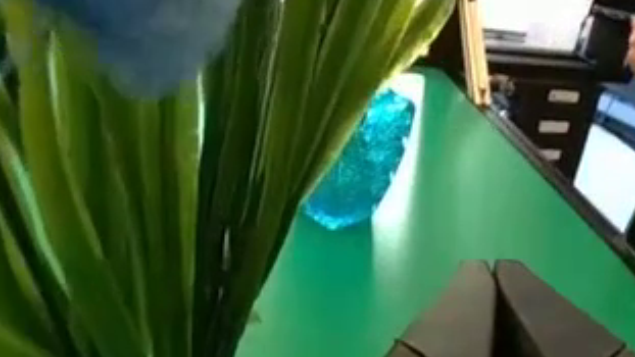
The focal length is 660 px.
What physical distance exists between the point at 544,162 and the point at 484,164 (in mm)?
62

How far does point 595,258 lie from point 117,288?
452mm

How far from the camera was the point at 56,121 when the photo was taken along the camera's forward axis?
9.2cm

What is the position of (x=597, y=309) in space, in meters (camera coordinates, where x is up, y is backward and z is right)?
(-0.089, -0.423, 0.189)

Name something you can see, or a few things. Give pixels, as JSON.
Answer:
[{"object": "stalks", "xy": [182, 213]}]

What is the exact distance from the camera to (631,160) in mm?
2608

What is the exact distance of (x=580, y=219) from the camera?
52.9 cm

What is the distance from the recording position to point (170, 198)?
95 millimetres

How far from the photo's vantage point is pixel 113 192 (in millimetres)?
94

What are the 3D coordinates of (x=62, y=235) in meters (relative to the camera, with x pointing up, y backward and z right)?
(-0.008, -0.095, -0.033)

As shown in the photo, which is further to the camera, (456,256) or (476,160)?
(476,160)

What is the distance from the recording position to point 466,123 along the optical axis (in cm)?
69.4

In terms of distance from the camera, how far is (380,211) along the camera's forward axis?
51.4cm

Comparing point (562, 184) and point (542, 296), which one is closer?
point (542, 296)

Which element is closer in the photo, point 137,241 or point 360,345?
point 137,241

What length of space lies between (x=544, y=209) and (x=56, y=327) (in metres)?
0.50

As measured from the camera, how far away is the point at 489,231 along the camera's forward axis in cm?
49.7
